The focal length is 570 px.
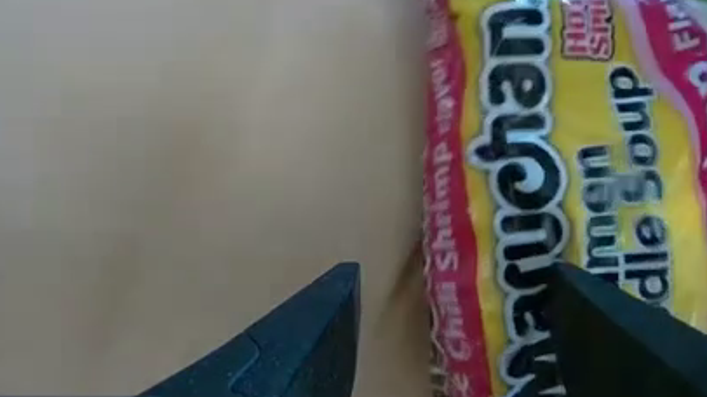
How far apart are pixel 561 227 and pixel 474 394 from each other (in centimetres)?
3.5

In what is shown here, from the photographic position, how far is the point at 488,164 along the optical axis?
0.104 meters

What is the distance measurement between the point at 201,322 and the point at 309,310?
0.041m

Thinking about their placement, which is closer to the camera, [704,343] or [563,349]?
[704,343]

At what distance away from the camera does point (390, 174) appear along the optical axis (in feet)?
0.416

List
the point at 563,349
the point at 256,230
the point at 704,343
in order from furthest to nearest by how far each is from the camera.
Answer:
the point at 256,230, the point at 563,349, the point at 704,343

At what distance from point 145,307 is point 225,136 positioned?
36 mm

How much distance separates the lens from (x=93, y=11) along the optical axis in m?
0.105

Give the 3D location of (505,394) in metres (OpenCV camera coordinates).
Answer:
(0.028, 0.036, 0.101)

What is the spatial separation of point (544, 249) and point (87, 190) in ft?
0.277

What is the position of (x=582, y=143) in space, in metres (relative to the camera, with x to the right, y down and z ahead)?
(0.044, -0.010, 0.104)

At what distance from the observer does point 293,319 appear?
80 mm

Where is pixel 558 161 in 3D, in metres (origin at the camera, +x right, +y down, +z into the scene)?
(0.039, -0.007, 0.103)

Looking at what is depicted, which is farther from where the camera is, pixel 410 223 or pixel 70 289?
pixel 410 223

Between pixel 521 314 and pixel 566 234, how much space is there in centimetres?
1.7

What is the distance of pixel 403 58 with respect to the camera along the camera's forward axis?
126 mm

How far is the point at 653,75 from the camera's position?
10.7 centimetres

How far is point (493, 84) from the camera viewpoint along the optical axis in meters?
0.105

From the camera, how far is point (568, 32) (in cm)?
10.6

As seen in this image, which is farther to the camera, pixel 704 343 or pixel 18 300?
pixel 18 300

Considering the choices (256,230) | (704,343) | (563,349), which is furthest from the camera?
(256,230)

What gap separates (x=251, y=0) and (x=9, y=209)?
59mm

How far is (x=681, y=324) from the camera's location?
0.244 ft
